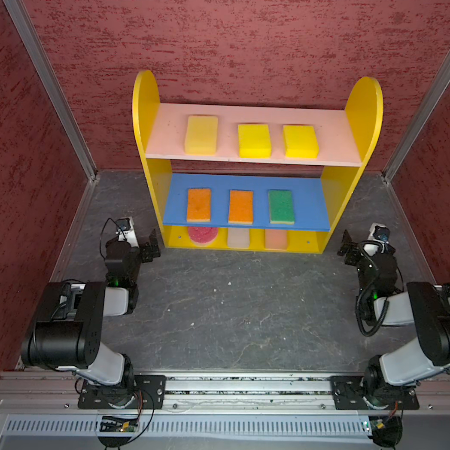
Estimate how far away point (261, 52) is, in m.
0.898
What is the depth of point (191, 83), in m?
0.978
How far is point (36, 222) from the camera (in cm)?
91.5
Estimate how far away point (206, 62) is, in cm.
92.0
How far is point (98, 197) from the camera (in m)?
1.157
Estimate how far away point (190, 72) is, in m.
0.946
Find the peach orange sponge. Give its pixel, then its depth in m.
(275, 239), 1.000 m
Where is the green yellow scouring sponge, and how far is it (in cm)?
(281, 202), 93.8 cm
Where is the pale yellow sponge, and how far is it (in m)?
(200, 139), 0.699 m
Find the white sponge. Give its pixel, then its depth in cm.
(239, 238), 100.1 cm
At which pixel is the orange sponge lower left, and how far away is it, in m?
(240, 211), 0.914 m
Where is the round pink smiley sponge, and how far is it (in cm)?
(200, 234), 99.7 cm
